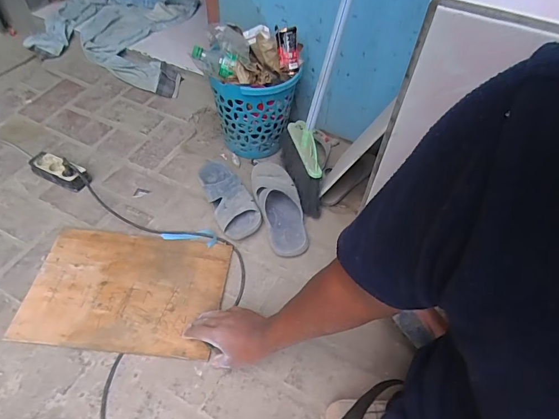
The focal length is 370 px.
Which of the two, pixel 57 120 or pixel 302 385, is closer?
pixel 302 385

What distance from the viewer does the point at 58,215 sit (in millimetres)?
925

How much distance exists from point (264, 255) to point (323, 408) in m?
0.33

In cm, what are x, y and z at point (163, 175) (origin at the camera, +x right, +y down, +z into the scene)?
(-31.1, -9.1, 100.6)

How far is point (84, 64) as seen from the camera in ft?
4.23

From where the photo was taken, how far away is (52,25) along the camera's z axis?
136.6 centimetres

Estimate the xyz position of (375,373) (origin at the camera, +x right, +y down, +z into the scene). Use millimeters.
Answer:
(179, 306, 695)

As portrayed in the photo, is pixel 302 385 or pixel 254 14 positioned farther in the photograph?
pixel 254 14

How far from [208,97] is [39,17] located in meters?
0.82

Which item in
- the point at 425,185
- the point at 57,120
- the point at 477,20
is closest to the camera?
the point at 425,185

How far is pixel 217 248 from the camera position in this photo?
841mm

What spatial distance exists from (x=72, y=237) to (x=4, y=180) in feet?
1.06

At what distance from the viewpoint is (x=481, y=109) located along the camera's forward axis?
0.607 ft

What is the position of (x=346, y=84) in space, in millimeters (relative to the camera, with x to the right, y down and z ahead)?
(184, -344, 1027)

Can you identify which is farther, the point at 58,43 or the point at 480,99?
the point at 58,43

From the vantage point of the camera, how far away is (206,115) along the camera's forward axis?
3.788 feet

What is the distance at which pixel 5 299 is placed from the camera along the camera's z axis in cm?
79.7

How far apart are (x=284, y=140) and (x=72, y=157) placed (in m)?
0.59

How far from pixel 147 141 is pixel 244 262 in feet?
1.67

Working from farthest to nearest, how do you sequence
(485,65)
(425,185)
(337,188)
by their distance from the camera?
(337,188) > (485,65) > (425,185)

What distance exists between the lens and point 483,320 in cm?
21.5

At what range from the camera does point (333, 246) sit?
34.10 inches

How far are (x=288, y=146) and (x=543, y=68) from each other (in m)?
0.87
